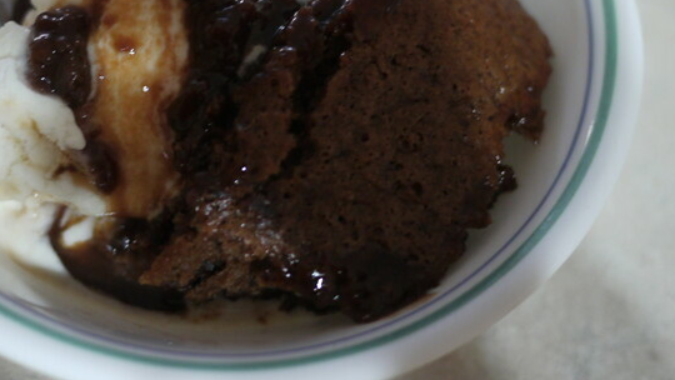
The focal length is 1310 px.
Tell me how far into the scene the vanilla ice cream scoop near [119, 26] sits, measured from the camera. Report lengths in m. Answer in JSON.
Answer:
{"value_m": 0.245}
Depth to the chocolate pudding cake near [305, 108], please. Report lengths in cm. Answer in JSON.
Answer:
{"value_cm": 23.8}
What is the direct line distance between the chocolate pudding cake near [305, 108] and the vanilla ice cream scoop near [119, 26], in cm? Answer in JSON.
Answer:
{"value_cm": 3.8}
